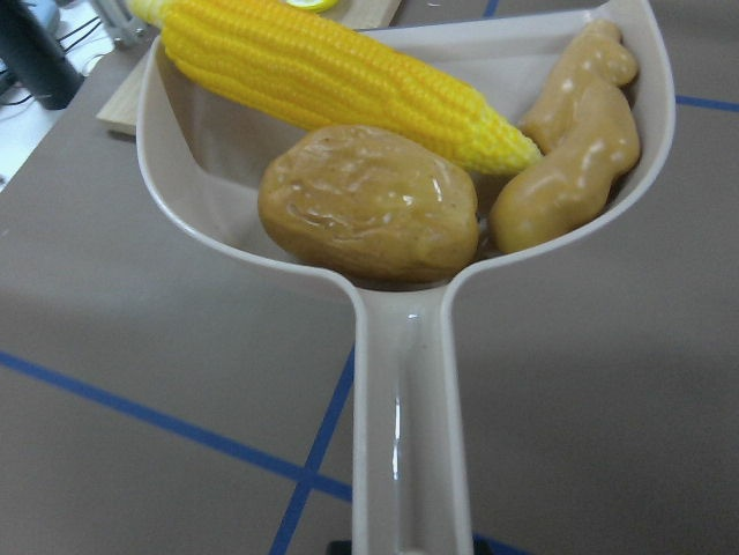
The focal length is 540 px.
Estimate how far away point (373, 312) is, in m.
0.159
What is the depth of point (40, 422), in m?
0.393
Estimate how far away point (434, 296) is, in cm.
15.8
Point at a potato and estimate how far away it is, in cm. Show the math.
Pixel: (365, 205)
Opposite edges: (266, 171), (477, 239)
Span in pixels = √((477 - 266)² + (239 - 171)²) = 222 px
Actual span ≈ 8.0 cm
Depth = focal length × actual span / span in pixels = 540 × 8.0 / 222 = 19.5 cm
